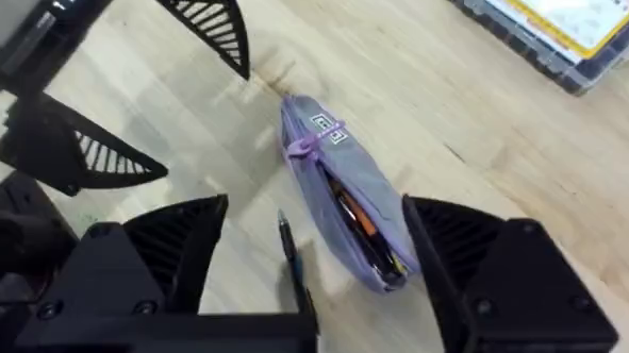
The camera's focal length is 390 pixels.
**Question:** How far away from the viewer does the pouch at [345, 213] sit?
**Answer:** 0.360m

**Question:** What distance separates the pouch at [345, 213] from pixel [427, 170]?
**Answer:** 0.127m

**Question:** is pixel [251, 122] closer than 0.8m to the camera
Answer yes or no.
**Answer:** yes

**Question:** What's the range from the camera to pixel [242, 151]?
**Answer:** 0.461m

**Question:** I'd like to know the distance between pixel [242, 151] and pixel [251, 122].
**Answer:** 0.037m

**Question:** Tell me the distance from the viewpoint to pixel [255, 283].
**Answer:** 0.426m

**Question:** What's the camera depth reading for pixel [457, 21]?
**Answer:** 0.466m

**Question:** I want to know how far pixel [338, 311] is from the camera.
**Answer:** 0.411m

